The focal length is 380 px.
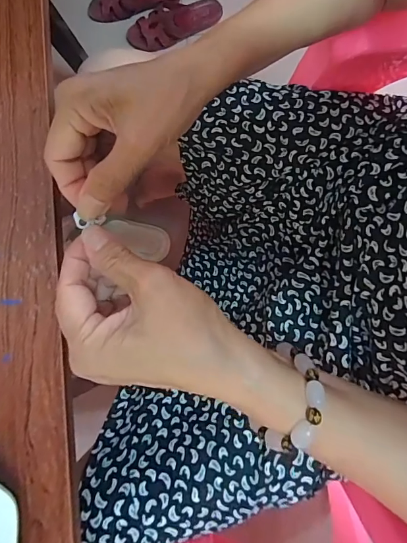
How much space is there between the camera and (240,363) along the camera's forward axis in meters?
0.225

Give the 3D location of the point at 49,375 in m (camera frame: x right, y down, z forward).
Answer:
(-0.113, 0.066, 0.312)

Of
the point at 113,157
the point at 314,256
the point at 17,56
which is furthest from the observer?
the point at 314,256

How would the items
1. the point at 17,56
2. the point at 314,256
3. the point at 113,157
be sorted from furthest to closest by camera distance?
the point at 314,256, the point at 17,56, the point at 113,157

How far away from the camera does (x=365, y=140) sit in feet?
1.256

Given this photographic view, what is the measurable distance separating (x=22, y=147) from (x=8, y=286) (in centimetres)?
10.8

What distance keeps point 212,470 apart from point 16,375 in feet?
0.717

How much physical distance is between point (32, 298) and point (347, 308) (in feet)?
0.904

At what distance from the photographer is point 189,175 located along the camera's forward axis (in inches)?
18.32

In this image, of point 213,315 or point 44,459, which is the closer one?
point 213,315

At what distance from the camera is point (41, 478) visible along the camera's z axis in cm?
31.6

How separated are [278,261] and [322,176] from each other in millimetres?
118

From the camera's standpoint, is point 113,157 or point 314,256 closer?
point 113,157

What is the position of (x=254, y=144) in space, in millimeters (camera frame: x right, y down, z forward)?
(54, -140, 386)

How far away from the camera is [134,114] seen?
203 millimetres

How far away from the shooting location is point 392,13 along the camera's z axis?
0.941ft

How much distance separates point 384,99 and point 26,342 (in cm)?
41.7

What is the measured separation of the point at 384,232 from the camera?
338mm

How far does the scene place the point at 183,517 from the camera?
1.425 ft

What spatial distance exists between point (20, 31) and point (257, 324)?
384 millimetres

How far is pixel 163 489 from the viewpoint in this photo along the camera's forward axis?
0.435 metres

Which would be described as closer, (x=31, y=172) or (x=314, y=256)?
(x=31, y=172)

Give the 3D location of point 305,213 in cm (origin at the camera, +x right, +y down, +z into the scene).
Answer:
(11.0, -6.9, 40.9)
